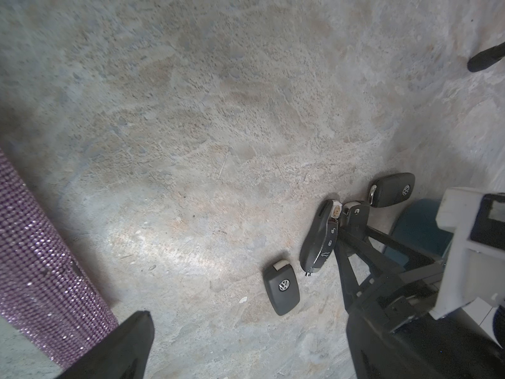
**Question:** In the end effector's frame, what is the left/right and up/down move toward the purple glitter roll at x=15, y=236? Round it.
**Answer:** left: 11cm, up: 3cm

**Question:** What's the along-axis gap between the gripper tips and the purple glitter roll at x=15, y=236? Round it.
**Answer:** around 2cm

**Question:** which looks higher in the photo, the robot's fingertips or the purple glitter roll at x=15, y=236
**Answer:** the purple glitter roll at x=15, y=236

